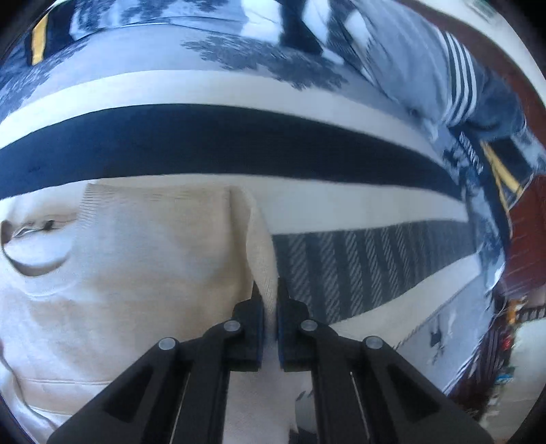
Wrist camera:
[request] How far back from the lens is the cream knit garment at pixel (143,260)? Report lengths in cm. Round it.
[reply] 15 cm
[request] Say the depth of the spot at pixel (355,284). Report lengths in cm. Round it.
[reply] 23 cm
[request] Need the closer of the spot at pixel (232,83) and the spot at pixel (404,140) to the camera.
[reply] The spot at pixel (232,83)
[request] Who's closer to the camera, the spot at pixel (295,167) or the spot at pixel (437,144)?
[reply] The spot at pixel (295,167)
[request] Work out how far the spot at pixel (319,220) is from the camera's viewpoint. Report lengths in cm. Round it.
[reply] 24 cm
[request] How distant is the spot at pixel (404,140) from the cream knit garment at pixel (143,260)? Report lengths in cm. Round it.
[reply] 51 cm
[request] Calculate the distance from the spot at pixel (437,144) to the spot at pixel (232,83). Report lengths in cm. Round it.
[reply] 58 cm
